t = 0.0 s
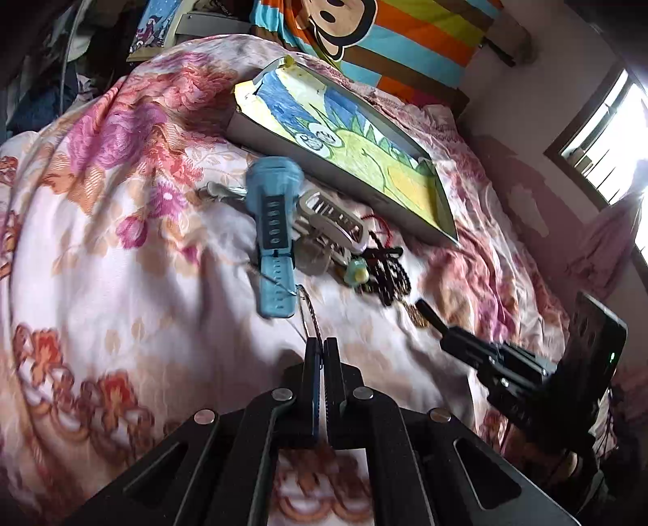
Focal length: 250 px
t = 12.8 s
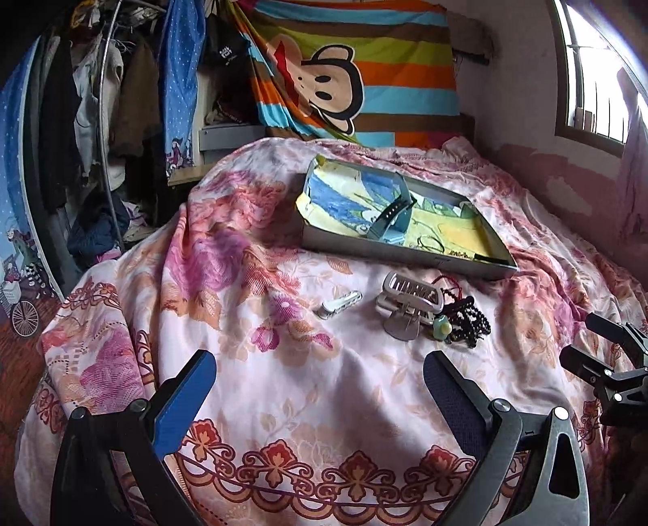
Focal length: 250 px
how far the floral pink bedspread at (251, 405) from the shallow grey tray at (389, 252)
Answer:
22.9 centimetres
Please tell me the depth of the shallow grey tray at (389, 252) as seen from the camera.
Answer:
29.5 centimetres
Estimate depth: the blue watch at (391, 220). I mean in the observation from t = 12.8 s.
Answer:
29.6 centimetres
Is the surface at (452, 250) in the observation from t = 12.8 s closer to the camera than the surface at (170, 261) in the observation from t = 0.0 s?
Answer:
no
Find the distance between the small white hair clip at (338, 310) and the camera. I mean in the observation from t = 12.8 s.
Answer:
23.4 centimetres
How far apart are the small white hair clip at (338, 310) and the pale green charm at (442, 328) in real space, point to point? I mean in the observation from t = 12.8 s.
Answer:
10.3 centimetres
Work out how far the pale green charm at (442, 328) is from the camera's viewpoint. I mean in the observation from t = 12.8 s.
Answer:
21.7 centimetres
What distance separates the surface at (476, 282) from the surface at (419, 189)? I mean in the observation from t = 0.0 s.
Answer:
18.8 centimetres
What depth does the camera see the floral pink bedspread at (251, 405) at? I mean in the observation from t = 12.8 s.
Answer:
15.0 centimetres
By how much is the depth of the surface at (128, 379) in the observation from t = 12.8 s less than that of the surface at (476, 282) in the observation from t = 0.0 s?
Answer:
21.9 centimetres
